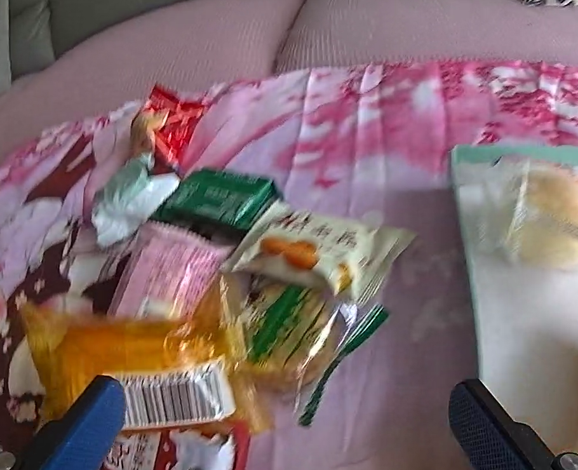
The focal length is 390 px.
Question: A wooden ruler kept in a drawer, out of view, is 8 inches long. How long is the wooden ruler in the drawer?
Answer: The wooden ruler is 8 inches long.

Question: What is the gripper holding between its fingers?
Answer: Nothing is clearly held

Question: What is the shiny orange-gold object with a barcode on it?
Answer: A wrapped snack packet

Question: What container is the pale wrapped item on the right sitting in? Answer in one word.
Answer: Tray

Question: What's the distance from my viewpoint to the green-rimmed tray at (531, 335) in centimeters? Reply in plain English.
Answer: 15.6 cm from the camera.

Question: From where this photo was taken, how far away is point (394, 130) in centimeters? Reply in plain English.
Answer: It's 27.6 cm away.

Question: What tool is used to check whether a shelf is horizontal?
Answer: A spirit level

Question: The spot at (554, 223) nearer to the lens than point (445, 291)? Yes or no?
Answer: Yes

Question: I need to know which is nearer the camera, point (446, 187) or point (366, 270). Reply in plain English.
Answer: I'd say point (366, 270).

